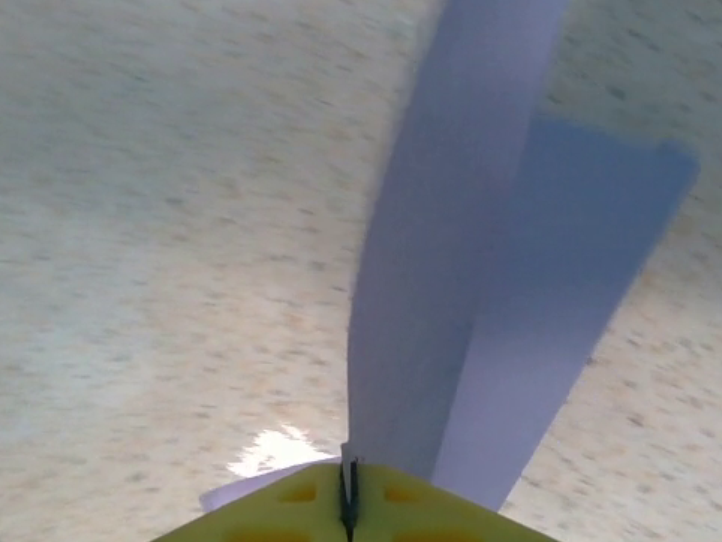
<question>Tell me the distance between the spot at pixel 655,220 and the spot at pixel 483,527.
A: 3 inches B: 11 inches C: 2 inches D: 6 inches</question>
<answer>D</answer>
<question>Tell me the distance between the paper plane at 463,241 and the spot at pixel 131,421.
A: 19 inches B: 7 inches C: 4 inches D: 11 inches</question>
<answer>B</answer>
<question>Tell me the distance between the spot at pixel 701,399 and the spot at pixel 309,166.
A: 11 inches B: 6 inches</question>
<answer>B</answer>
<question>Tell me the distance between the spot at pixel 156,488 and the spot at pixel 481,370.
A: 4 inches B: 6 inches</question>
<answer>B</answer>
